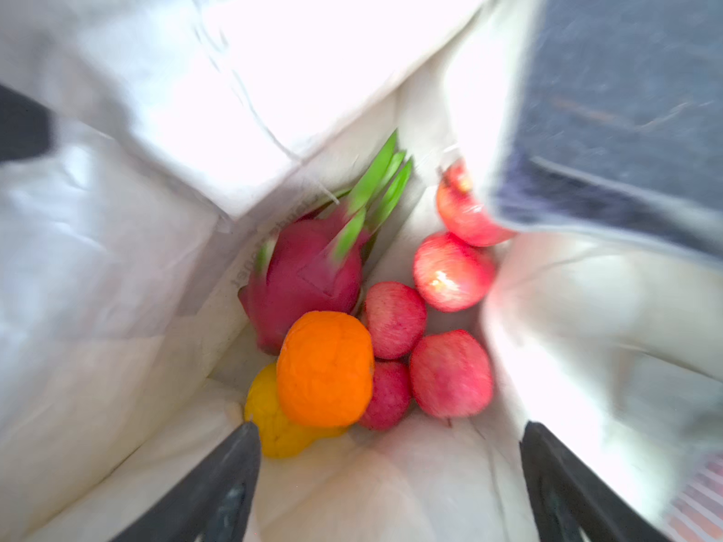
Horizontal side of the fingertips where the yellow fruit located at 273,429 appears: left
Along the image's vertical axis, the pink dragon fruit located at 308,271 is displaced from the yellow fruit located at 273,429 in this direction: up.
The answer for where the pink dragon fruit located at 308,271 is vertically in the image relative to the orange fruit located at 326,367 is up.
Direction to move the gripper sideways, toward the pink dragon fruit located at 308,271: left.
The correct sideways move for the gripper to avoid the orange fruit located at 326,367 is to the right.
